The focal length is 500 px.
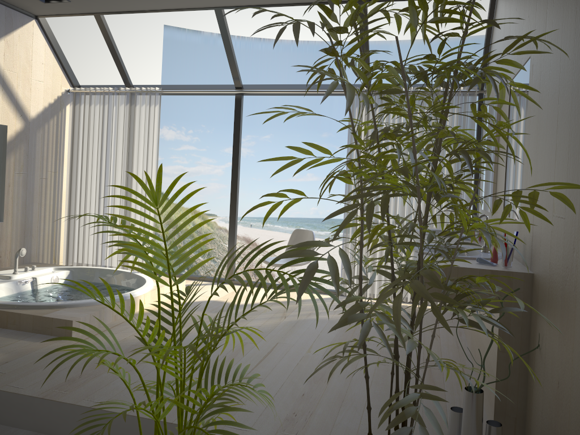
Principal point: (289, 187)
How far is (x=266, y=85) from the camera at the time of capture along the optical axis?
5.36m

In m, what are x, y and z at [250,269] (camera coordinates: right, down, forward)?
(-0.11, 0.23, 1.41)

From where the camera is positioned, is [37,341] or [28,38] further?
[28,38]

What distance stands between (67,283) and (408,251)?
444 centimetres

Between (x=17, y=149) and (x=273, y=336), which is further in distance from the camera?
(x=17, y=149)

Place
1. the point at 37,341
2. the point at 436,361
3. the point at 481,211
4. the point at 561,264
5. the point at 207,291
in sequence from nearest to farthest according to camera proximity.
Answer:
1. the point at 436,361
2. the point at 561,264
3. the point at 37,341
4. the point at 481,211
5. the point at 207,291

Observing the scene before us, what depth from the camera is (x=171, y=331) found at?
3668mm

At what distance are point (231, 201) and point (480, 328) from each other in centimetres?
433

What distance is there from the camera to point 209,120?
15.2 meters

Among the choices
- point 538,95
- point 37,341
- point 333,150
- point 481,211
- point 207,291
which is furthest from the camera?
point 333,150

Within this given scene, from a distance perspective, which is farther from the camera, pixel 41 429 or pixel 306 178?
pixel 306 178

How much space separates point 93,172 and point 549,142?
194 inches

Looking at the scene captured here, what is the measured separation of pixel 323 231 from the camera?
612 inches

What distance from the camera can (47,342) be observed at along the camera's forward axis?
3287mm

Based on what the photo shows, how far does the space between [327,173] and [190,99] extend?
4714 mm

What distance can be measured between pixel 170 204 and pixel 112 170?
185 inches

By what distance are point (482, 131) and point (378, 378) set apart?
2727mm

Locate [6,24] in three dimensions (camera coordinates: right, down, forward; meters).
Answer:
(-2.80, -1.61, 4.95)

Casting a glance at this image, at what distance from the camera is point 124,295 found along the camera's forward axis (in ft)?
13.2

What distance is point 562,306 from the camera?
1.77 m

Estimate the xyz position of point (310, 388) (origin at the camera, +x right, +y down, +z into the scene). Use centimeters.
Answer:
(11, 111, 276)

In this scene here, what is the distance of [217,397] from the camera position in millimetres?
1448

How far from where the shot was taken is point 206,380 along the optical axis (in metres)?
1.57
